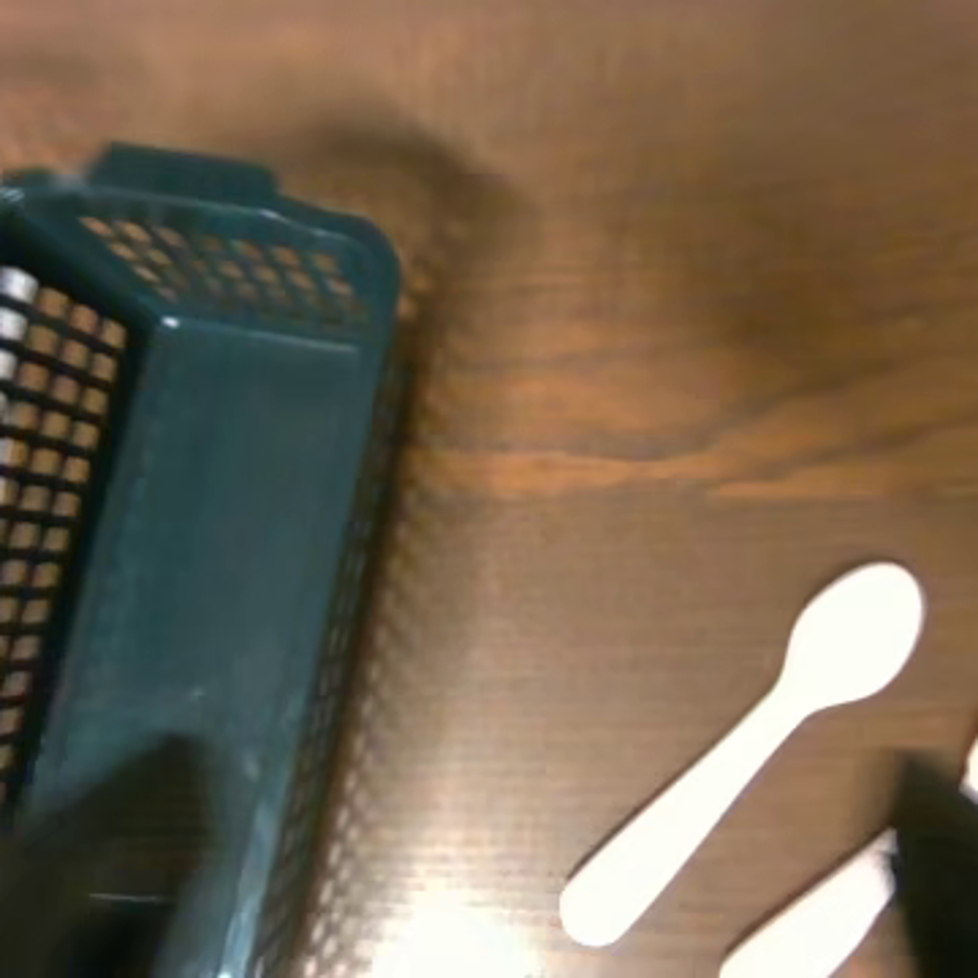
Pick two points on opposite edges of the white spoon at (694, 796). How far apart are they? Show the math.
Actual size ≈ 16.1 cm
Opposite edges: (565, 925), (911, 580)
Size in pixels = √((911 - 565)² + (925 - 580)²) = 489 px
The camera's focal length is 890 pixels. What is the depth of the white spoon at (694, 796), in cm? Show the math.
Depth = focal length × actual size / size in pixels = 890 × 16.1 / 489 = 29.3 cm
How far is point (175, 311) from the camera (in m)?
0.321
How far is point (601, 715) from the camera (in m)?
0.296
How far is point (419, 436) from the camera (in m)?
0.315
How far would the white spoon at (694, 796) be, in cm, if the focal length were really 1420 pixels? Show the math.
Depth = focal length × actual size / size in pixels = 1420 × 16.1 / 489 = 46.8 cm
